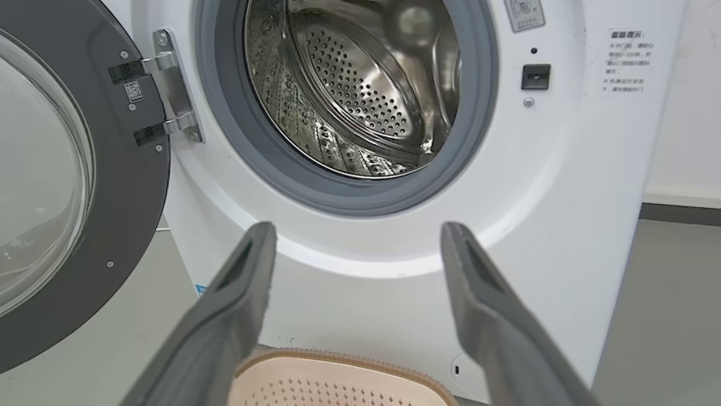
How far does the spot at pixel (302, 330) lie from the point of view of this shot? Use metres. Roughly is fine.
0.66
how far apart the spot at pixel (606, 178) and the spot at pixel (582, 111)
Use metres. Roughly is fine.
0.07
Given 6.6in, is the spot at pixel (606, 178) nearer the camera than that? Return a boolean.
false
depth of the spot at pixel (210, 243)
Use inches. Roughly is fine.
25
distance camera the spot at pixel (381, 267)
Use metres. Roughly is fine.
0.54
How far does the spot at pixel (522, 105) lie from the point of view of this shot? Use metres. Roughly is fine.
0.39
